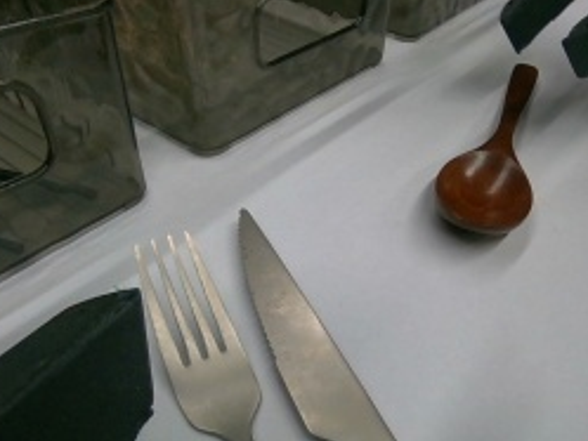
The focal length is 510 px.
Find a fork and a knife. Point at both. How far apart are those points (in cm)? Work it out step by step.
Fork: at (211, 373), depth ≈ 15.9 cm
Knife: at (343, 420), depth ≈ 15.0 cm
Difference in the image plane ≈ 4.3 cm
Depth difference = 15.9 − 15.0 = 0.9 cm
Distance = √(difference in the image plane² + depth difference²) = √(4.3² + 0.9²) = 4.4 cm
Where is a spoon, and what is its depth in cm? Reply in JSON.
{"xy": [482, 182], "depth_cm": 21.5}
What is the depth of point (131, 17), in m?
0.210
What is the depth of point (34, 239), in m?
0.180
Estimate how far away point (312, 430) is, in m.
0.147
